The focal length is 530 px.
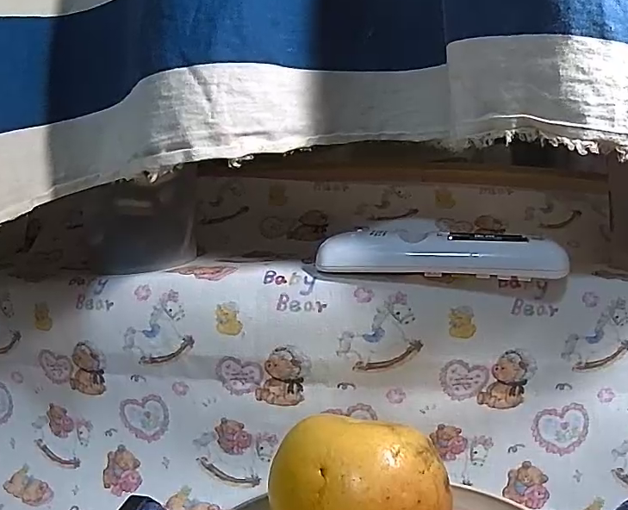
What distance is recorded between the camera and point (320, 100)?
29.8 centimetres

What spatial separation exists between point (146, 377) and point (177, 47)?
0.637 feet

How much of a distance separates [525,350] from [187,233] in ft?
0.739

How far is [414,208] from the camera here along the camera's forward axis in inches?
15.98

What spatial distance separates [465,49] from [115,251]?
0.236 m

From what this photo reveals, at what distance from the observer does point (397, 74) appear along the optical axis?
12.80 inches

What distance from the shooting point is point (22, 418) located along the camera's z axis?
33.2cm

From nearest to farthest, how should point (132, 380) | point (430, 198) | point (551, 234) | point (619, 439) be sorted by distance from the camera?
point (619, 439) → point (132, 380) → point (551, 234) → point (430, 198)

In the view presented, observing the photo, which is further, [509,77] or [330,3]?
[330,3]

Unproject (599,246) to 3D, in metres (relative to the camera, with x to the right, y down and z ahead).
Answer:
(0.212, -0.012, 0.358)

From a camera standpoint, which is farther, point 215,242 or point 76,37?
point 215,242

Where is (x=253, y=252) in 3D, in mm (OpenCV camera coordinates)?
(-43, -2, 377)

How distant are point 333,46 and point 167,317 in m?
0.187

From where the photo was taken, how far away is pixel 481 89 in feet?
0.770

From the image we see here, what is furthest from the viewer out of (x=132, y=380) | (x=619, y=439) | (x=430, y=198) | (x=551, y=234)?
(x=430, y=198)

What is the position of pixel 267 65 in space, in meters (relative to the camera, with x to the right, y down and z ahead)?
(-0.025, -0.095, 0.254)

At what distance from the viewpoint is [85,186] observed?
0.285 meters

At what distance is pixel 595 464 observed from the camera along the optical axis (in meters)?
0.269

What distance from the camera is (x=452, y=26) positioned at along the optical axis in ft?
0.805

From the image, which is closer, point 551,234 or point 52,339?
point 52,339

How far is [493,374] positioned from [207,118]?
20.8 centimetres

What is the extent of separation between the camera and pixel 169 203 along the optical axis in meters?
0.331

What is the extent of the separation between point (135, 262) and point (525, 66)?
25.0 cm
